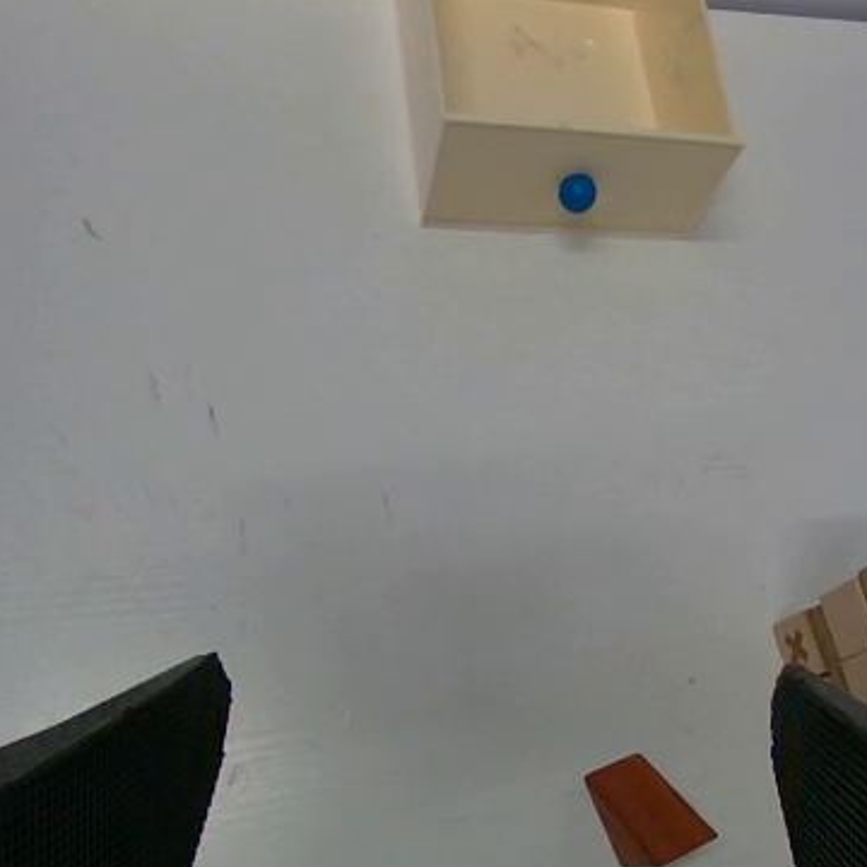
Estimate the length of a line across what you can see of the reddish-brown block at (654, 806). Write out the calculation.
True size ≈ 3.4 cm
Edge pixels: (606, 828), (681, 795)
Size in the image = √((681 − 606)² + (828 − 795)²) = 82 px
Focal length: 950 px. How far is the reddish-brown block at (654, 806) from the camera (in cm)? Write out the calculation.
Depth = focal length × true size / size in the image = 950 × 3.4 / 82 = 39.4 cm
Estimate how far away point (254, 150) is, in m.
0.472
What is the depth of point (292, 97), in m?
0.488
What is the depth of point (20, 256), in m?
0.424
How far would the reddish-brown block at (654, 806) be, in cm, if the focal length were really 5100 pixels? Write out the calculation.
Depth = focal length × true size / size in the image = 5100 × 3.4 / 82 = 211.5 cm
